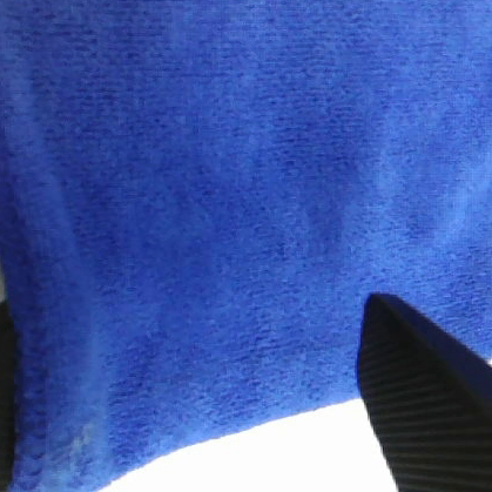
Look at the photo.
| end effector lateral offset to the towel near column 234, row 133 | 0.3 inches to the right |
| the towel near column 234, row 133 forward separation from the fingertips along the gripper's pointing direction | 0.9 inches |
